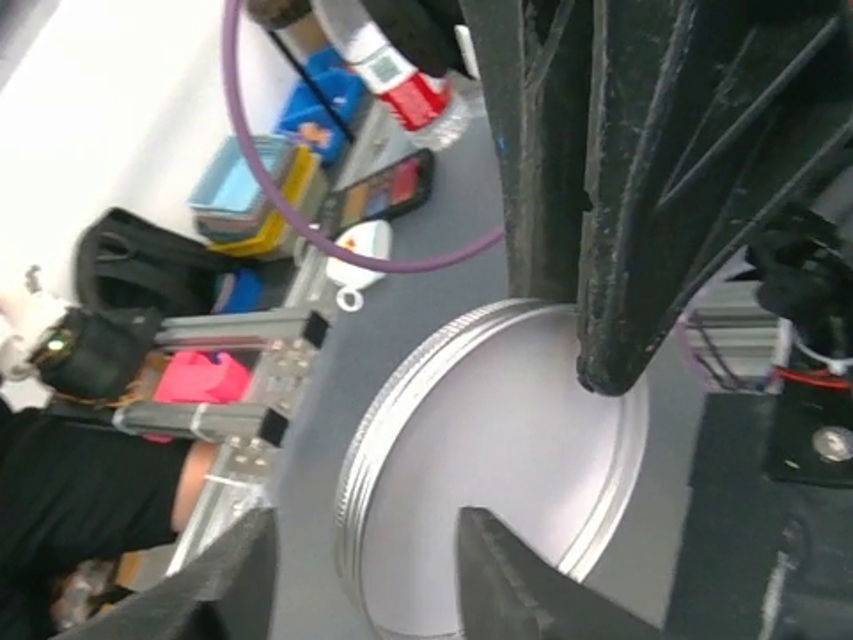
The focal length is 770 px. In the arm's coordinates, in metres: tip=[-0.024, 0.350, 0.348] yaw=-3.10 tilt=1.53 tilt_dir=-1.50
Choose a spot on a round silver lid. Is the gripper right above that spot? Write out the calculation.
Round silver lid: at (488, 433)
Going straight down, the gripper lands at: (367, 521)
Error right in the image: about 0.023 m
Error up in the image: about 0.017 m
Image right, in the arm's axes = (cos(yaw), sin(yaw)) = (cos(-3.10), sin(-3.10)) = (-0.999, -0.042)
Image up, in the arm's axes = (-sin(yaw), cos(yaw)) = (0.042, -0.999)
Move = error right * image right + error up * image up = 0.023 * (-0.999, -0.042) + 0.017 * (0.042, -0.999) = (-0.022, -0.018) m
Goal = tip + move = (-0.024, 0.350) + (-0.022, -0.018) = (-0.046, 0.332) m
Length of the move = sqrt((-0.022)^2 + (-0.018)^2) = 0.028 m
Lined up (within 0.02 m)? 0.028 >= 0.02, so no
